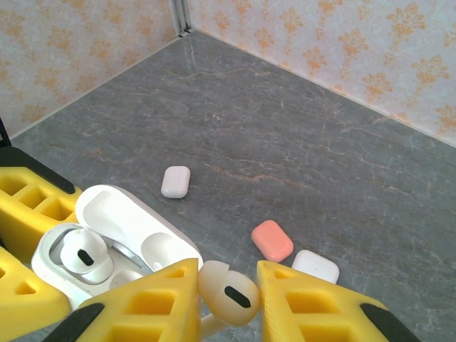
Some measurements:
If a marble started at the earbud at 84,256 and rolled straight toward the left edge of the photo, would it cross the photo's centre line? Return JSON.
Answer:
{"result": "no"}
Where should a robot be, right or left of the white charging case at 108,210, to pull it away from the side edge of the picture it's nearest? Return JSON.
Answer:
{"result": "right"}
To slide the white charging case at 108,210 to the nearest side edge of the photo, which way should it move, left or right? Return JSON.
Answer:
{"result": "left"}
